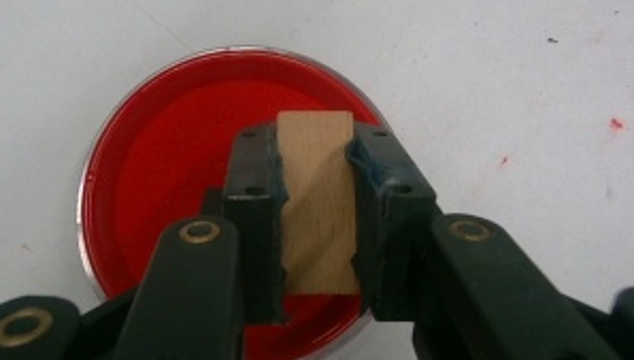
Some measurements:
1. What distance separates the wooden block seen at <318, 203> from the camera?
Approx. 9.9 centimeters
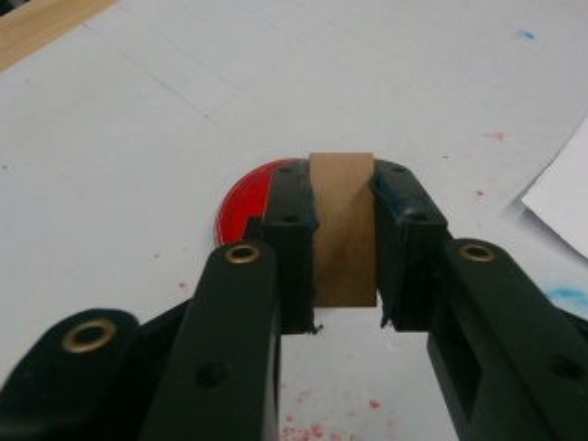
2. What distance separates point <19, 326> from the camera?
Approx. 20.9 centimeters
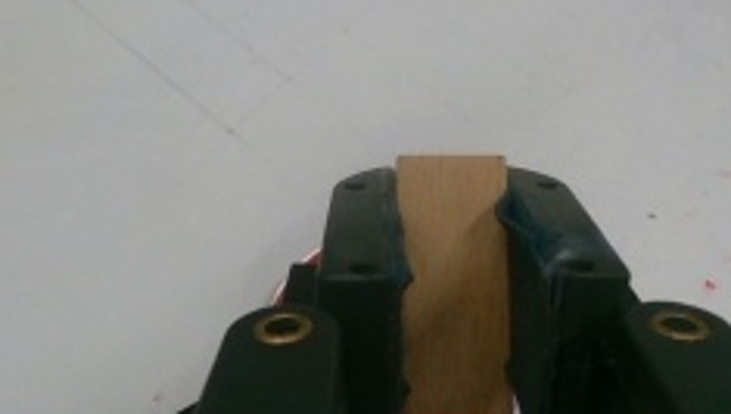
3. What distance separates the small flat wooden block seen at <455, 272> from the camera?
Approx. 10.1 centimeters
